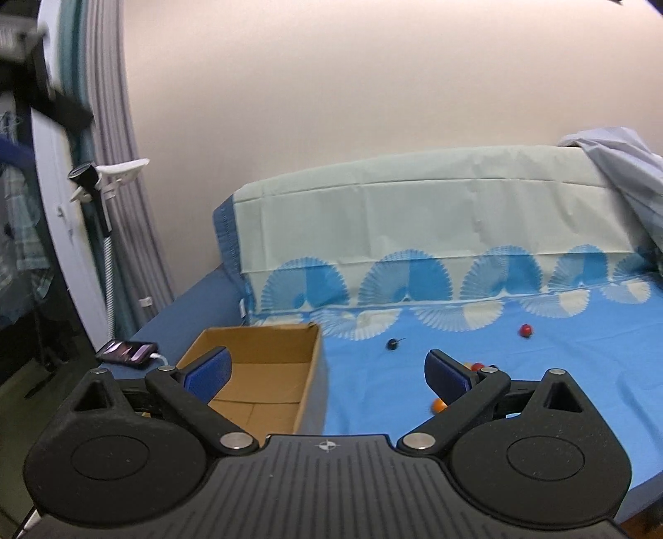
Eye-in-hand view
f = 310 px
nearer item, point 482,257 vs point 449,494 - point 449,494
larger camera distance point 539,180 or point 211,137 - point 211,137
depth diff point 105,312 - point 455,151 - 31.9 cm
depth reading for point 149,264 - 111.3 cm
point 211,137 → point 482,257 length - 98.3 cm
